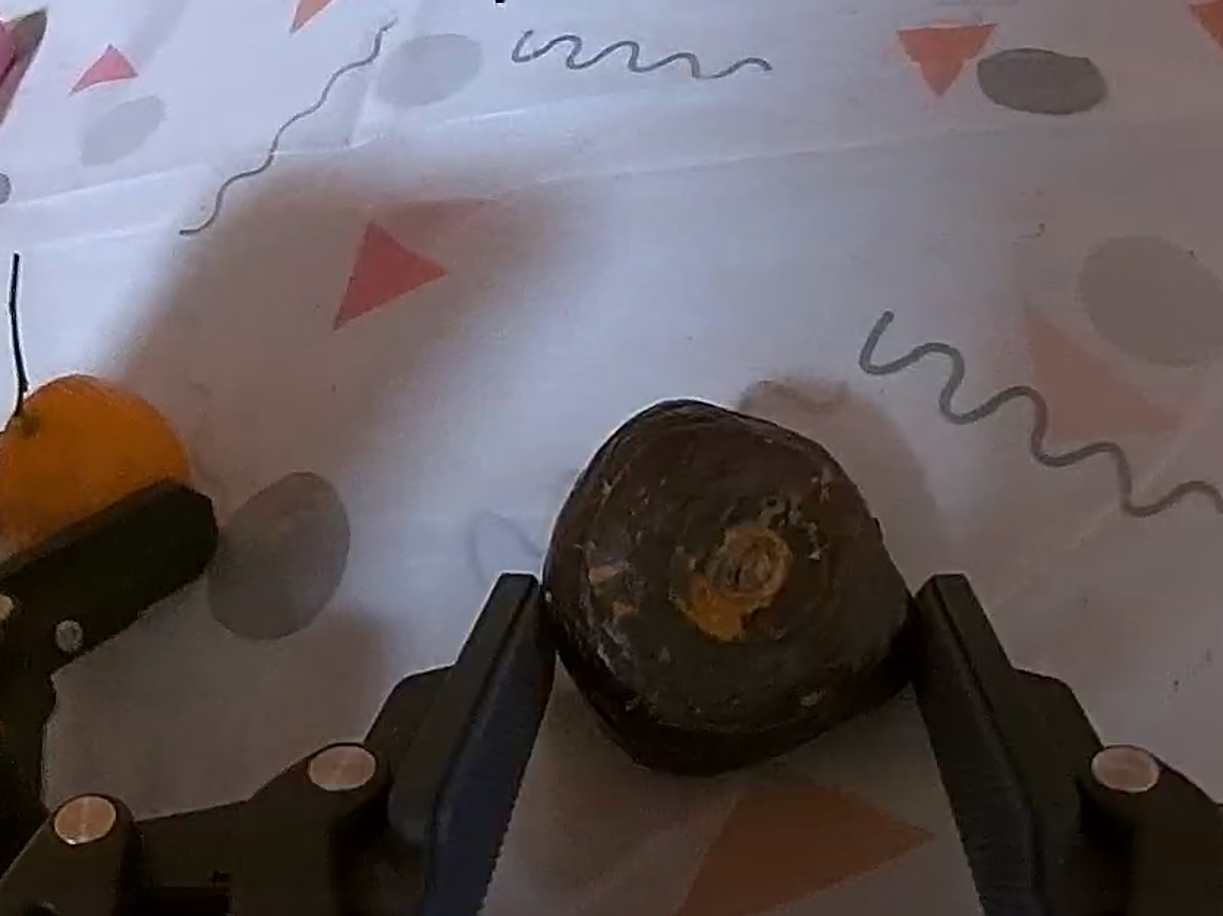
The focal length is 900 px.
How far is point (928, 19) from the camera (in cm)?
21.3
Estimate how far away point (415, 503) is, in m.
0.146
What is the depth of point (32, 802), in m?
0.072
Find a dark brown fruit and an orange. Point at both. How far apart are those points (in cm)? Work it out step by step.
Dark brown fruit: at (729, 603), depth ≈ 11.0 cm
Orange: at (85, 444), depth ≈ 12.3 cm
Offset across the image ≈ 10.9 cm
Depth offset = 12.3 − 11.0 = 1.3 cm
Straight-line distance = √(offset across the image² + depth offset²) = √(10.9² + 1.3²) = 11.0 cm
